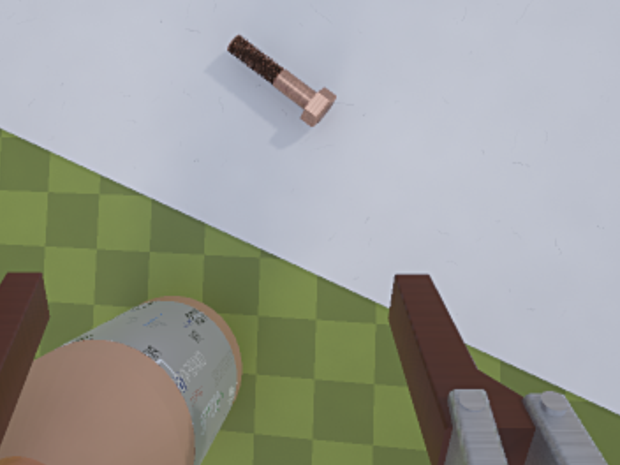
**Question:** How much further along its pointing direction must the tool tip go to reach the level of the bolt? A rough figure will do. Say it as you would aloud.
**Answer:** fifteen centimetres

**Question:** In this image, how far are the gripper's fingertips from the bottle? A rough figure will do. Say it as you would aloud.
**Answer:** six centimetres

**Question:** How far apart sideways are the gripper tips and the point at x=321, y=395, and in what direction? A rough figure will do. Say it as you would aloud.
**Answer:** four centimetres right

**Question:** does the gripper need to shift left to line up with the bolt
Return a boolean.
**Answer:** false

